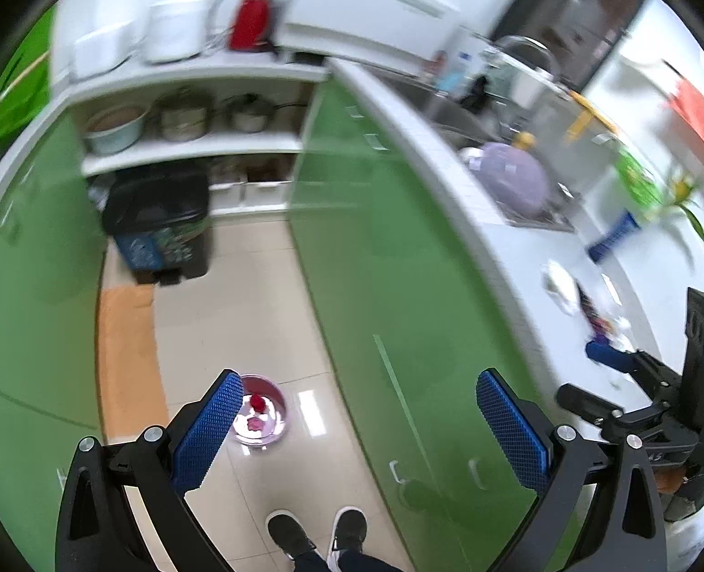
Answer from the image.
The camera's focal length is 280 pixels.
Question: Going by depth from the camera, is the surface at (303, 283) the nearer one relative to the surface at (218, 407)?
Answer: No.

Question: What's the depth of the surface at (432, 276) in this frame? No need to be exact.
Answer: ~0.48 m.

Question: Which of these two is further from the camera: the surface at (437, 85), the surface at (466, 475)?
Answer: The surface at (437, 85).

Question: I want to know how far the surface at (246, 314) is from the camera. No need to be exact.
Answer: ~1.05 m.

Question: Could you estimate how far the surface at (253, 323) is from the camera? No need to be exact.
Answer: ~1.04 m.

